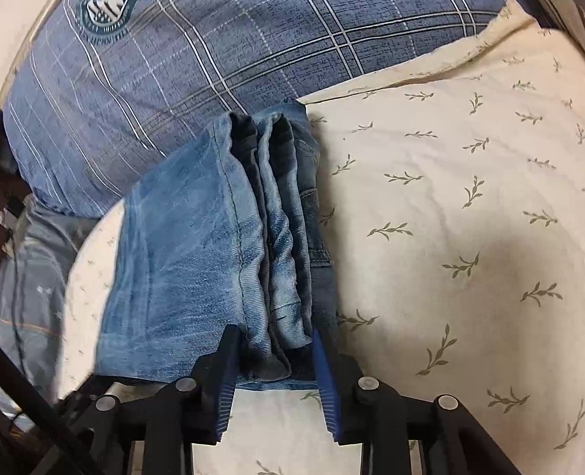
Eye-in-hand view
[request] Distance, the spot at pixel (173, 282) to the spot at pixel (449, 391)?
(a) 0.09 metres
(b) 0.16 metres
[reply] (b) 0.16 metres
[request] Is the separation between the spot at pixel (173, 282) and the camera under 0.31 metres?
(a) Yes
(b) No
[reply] (a) Yes
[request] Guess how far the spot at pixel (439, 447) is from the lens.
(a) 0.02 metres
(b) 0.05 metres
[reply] (b) 0.05 metres
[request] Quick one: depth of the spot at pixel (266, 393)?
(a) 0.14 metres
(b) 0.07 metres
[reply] (a) 0.14 metres
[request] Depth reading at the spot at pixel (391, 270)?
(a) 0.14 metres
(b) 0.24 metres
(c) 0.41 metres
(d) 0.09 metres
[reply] (a) 0.14 metres
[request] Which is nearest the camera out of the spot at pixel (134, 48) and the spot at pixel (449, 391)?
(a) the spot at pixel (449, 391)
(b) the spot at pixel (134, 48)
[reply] (a) the spot at pixel (449, 391)
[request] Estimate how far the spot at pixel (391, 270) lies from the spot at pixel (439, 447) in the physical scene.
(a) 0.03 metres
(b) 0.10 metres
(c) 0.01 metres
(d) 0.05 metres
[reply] (b) 0.10 metres
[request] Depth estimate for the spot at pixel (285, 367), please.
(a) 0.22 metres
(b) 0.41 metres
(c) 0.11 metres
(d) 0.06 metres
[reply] (c) 0.11 metres
